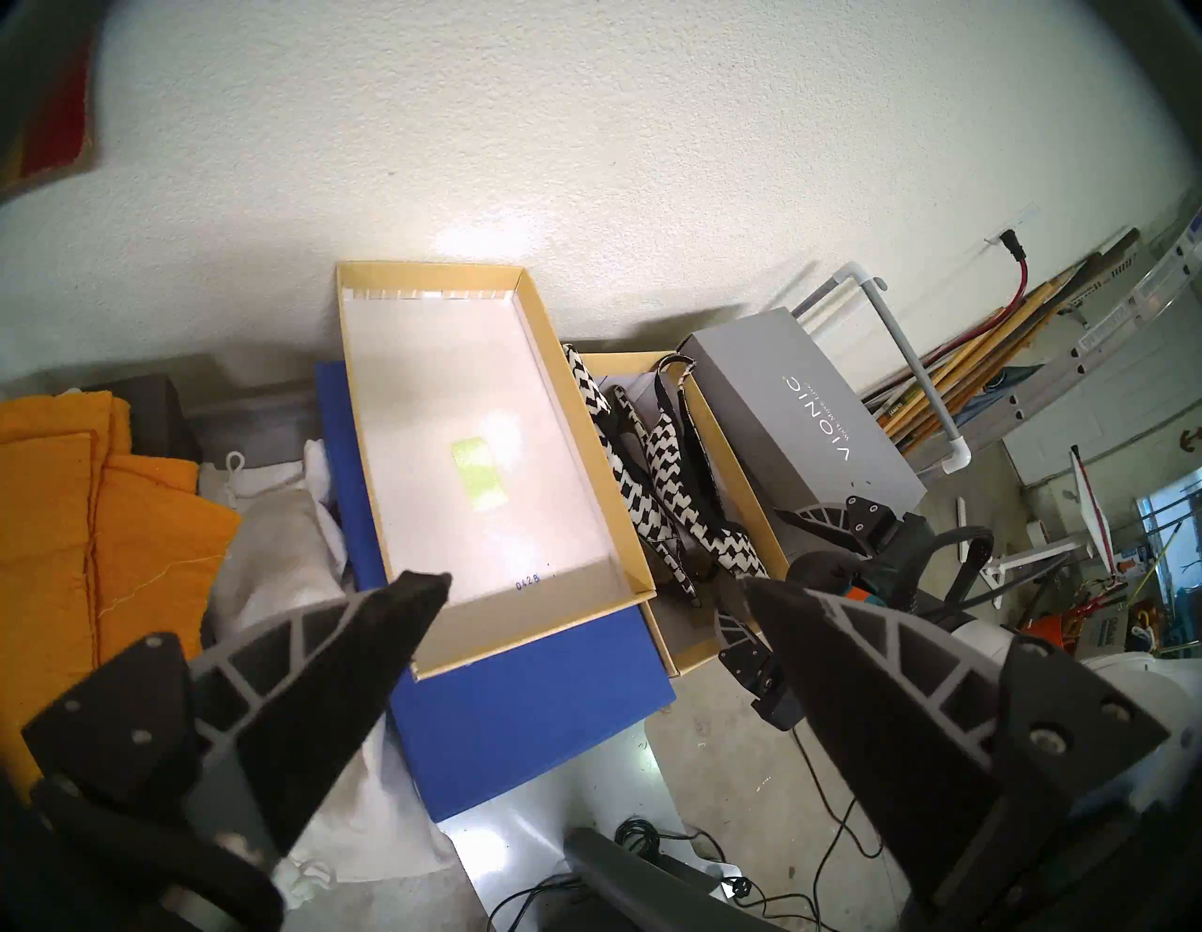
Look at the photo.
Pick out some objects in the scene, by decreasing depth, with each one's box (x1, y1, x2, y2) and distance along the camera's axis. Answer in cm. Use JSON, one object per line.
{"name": "gray shoe box", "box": [681, 309, 925, 516], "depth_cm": 44.3}
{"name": "black white patterned strap", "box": [611, 354, 768, 577], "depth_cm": 38.7}
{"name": "black white patterned strap", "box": [562, 344, 701, 606], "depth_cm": 37.7}
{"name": "open cardboard box", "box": [337, 262, 655, 679], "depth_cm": 31.4}
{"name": "yellow sticky note", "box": [451, 437, 508, 511], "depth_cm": 31.2}

